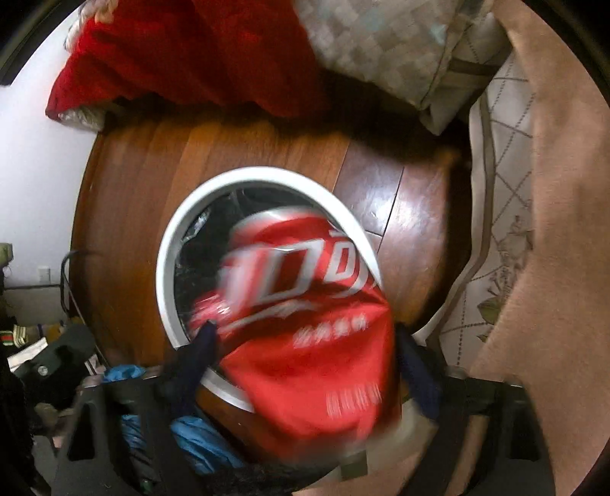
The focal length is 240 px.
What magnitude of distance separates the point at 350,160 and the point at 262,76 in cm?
24.1

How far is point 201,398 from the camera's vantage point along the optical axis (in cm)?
59.2

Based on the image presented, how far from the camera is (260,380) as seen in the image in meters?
0.09

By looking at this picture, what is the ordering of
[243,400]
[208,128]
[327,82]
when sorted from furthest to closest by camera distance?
[208,128], [327,82], [243,400]

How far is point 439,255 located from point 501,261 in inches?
9.74

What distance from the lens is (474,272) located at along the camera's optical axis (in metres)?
0.21

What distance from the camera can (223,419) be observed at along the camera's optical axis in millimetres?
568

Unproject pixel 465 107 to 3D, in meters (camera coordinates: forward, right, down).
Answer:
(0.256, 0.269, -0.250)

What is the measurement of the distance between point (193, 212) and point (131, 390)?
0.673 ft

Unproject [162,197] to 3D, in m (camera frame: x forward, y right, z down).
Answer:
(0.630, -0.439, -0.196)

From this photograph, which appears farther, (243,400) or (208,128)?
(208,128)

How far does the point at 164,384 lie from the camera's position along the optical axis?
64 mm

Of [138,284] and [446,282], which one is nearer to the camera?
[446,282]

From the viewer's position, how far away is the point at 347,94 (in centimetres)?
43.7

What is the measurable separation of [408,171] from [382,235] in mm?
142

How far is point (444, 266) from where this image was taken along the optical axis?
15.36 inches

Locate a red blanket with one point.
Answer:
[191, 50]

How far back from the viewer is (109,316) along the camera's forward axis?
0.78m
